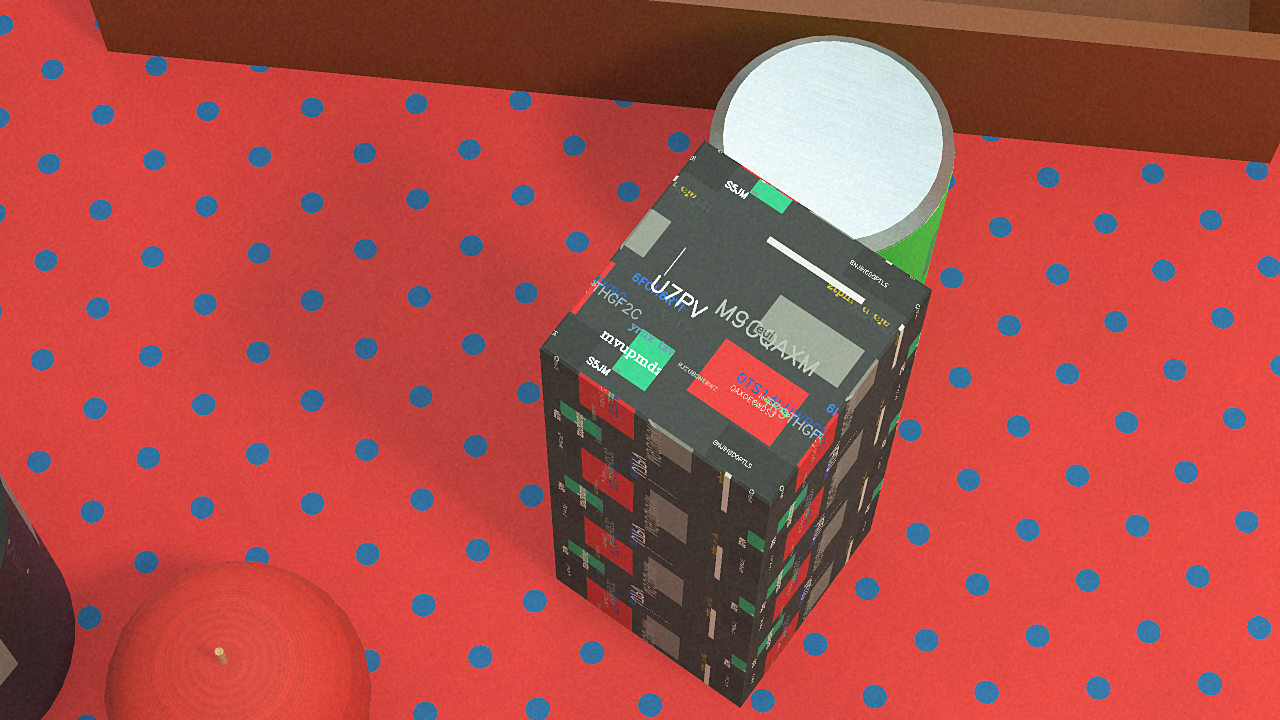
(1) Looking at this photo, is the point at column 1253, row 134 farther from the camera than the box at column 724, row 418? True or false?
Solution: True.
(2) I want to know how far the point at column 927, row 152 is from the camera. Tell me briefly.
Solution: Estimated at 88.6 centimetres.
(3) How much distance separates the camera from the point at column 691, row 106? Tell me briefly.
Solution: Around 101.2 centimetres.
